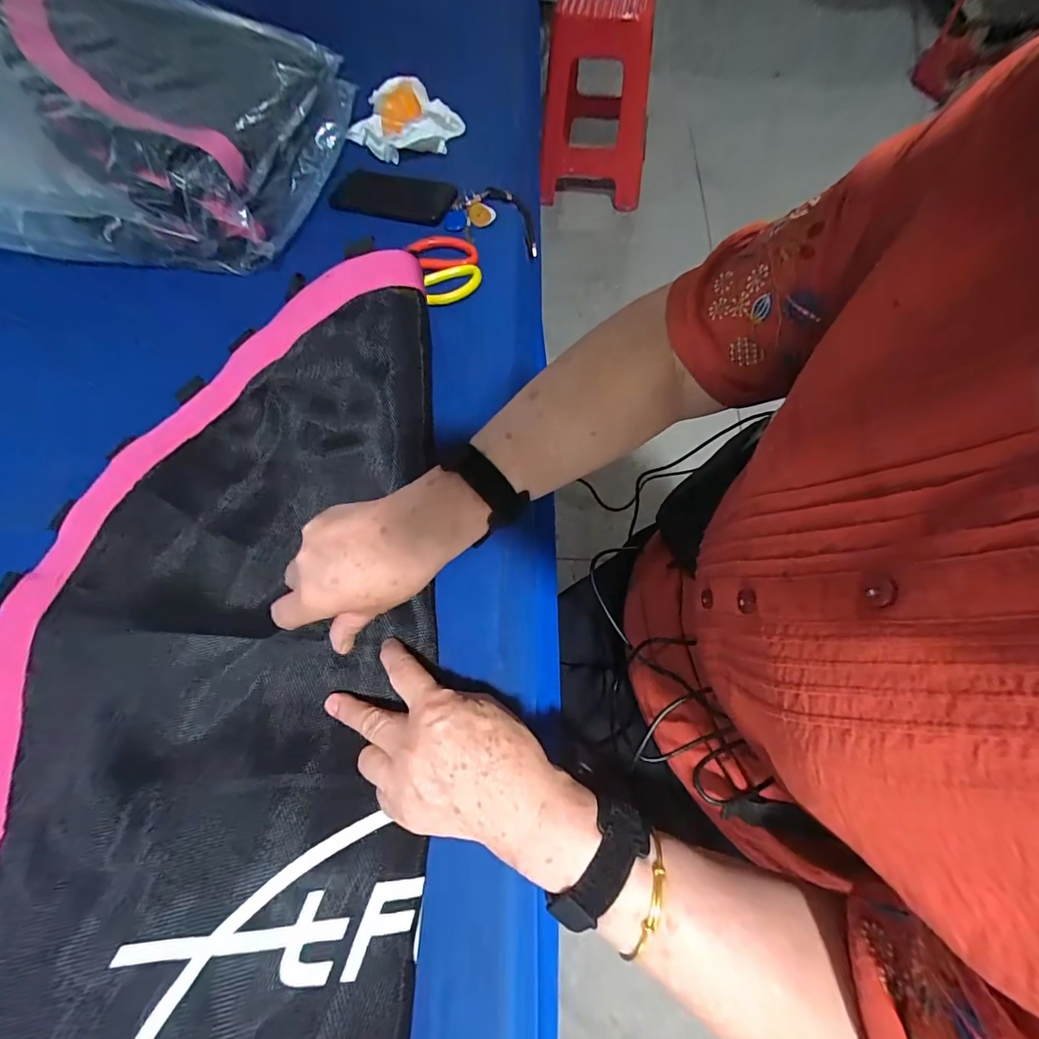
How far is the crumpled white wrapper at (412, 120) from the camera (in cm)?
63.0
